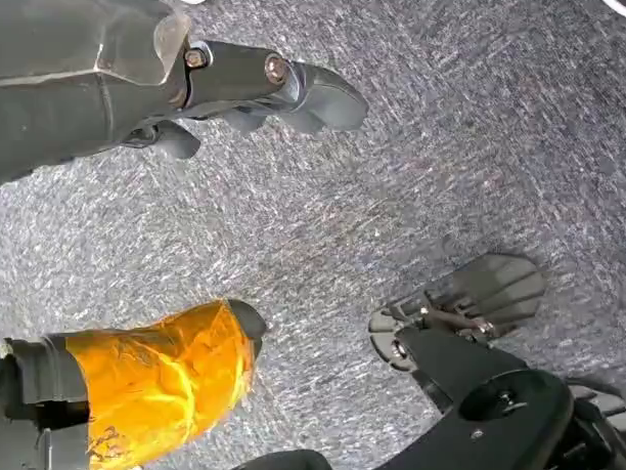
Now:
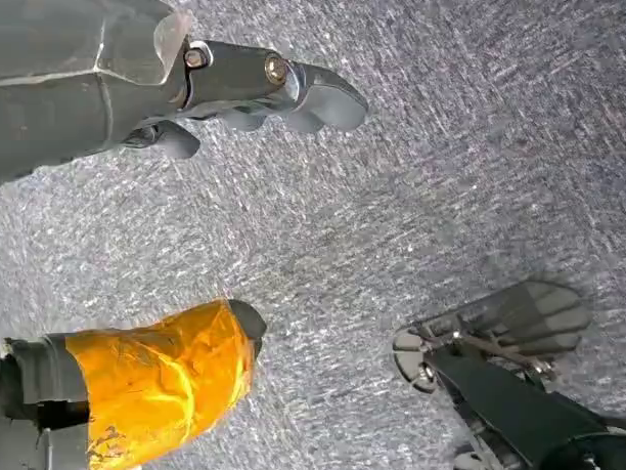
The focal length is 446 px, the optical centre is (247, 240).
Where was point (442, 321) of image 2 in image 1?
[412, 300]
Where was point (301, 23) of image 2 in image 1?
[257, 28]
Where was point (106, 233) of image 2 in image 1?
[91, 245]
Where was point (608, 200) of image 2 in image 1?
[551, 171]
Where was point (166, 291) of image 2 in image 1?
[152, 296]
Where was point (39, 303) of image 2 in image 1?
[32, 320]
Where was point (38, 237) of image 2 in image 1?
[26, 254]
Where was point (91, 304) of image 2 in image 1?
[82, 316]
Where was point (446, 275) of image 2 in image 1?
[412, 256]
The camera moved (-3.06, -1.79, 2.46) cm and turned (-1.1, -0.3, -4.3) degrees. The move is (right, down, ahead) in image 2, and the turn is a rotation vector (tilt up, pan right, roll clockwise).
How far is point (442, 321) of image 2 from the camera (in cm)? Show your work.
In image 1: (412, 300)
Lens distortion: small
With the camera's turn undone = (412, 300) rotated by (1.1, 0.3, 4.3) degrees = (410, 304)
Parallax in x = 410 − 442 = -32 px
Pixels from centre = 410 − 247 = 163 px
Depth = (focal length × move right − pixels from centre × move ahead) ÷ parallax = (446 × (-3.06) − 163 × 2.46) ÷ (-32) = (-1364.76 − 400.98) ÷ (-32) = -1765.74 ÷ (-32) = 55.2 cm
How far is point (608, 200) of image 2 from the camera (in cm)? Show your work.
In image 1: (551, 171)
Lens distortion: small
With the camera's turn undone = (551, 171) rotated by (1.1, 0.3, 4.3) degrees = (560, 185)
Parallax in x = 560 − 608 = -48 px
Pixels from centre = 560 − 247 = 313 px
Depth = (focal length × move right − pixels from centre × move ahead) ÷ parallax = (446 × (-3.06) − 313 × 2.46) ÷ (-48) = (-1364.76 − 769.98) ÷ (-48) = -2134.74 ÷ (-48) = 44.5 cm
